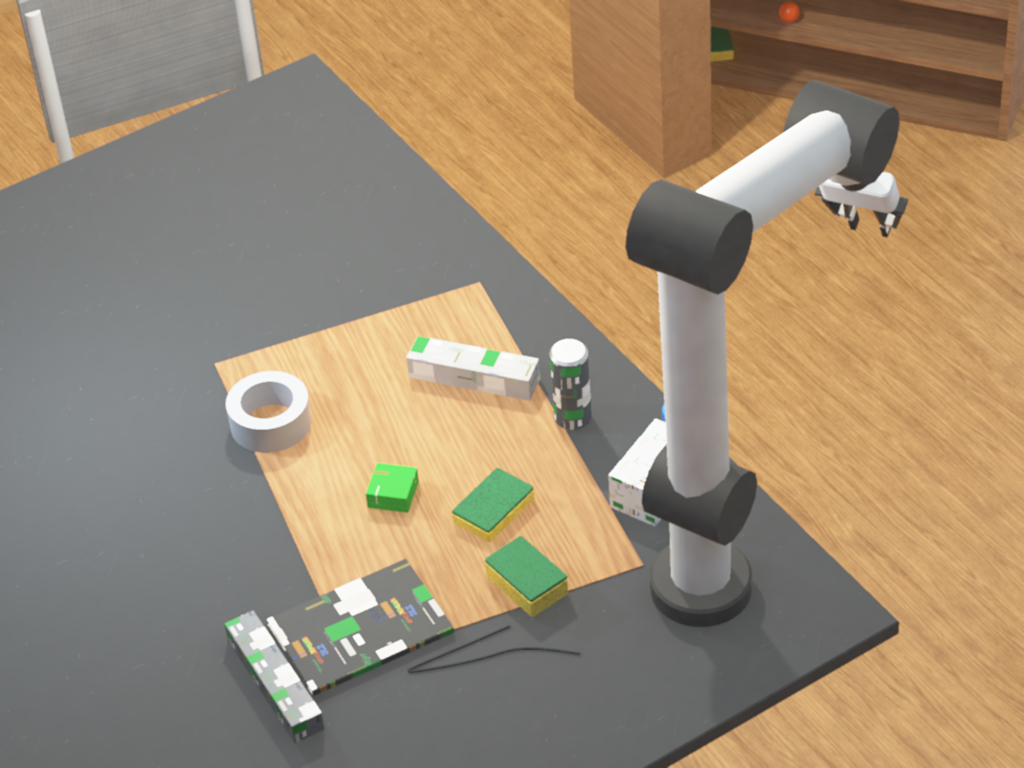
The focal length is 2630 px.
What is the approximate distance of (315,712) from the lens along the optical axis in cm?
333.1

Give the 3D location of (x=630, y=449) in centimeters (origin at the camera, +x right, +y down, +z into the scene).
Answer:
(16.2, 8.9, 358.4)

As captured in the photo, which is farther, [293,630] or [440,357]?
[440,357]

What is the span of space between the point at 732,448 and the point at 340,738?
174.7 cm

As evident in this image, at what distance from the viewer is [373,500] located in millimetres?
3608

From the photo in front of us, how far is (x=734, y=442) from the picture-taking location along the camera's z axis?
4.950m

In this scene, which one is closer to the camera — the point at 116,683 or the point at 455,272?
the point at 116,683

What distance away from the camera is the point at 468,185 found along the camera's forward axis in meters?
5.530

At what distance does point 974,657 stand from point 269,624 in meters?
1.554

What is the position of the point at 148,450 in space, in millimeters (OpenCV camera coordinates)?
(-516, 94, 3731)

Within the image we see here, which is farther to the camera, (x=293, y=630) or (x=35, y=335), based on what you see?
(x=35, y=335)

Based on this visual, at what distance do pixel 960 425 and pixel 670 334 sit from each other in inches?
77.02

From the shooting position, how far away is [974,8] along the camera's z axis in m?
5.323

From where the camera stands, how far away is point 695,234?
2973mm

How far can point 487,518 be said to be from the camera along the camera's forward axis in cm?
356.1

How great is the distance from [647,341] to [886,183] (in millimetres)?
1783

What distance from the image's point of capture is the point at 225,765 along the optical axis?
3324 mm
